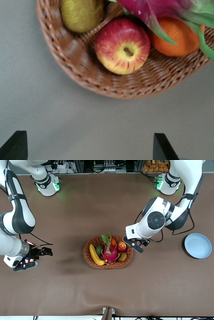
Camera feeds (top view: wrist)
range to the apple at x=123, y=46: 26.5cm
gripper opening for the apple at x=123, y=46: 6.8cm
